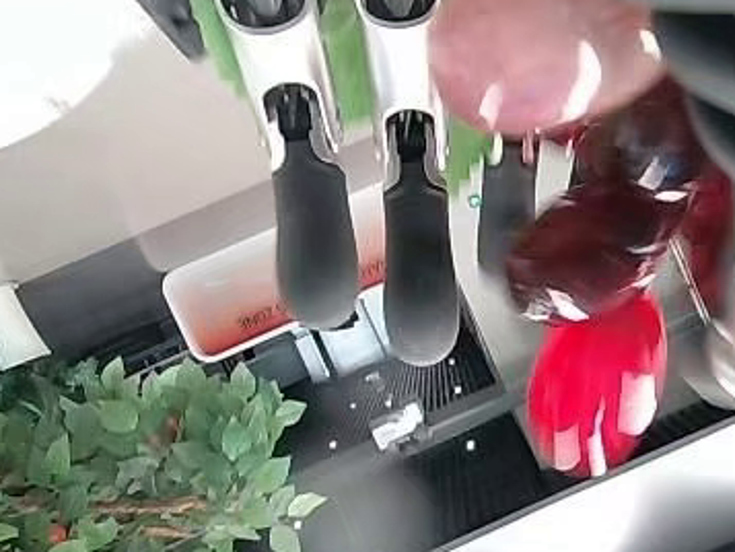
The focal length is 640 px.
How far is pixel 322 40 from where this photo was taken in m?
0.118

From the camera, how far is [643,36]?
0.298ft

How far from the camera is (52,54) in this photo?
0.356 feet

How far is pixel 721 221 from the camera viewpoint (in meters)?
0.108

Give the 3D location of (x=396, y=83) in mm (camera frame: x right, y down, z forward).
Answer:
(6, -33, 117)

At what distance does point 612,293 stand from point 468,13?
6.2 cm

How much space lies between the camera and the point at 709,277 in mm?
120

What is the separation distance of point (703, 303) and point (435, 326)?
57mm

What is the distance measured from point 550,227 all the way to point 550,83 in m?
0.038

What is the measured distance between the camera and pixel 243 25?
10.7cm

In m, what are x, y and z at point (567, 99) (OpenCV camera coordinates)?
(0.031, -0.027, 0.099)

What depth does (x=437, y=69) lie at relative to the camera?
10.0 cm

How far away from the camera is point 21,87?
0.111 m

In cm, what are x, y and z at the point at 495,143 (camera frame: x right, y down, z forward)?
(2.7, -2.8, 13.7)

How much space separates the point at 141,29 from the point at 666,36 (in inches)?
3.24

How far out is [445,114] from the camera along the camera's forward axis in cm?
12.6
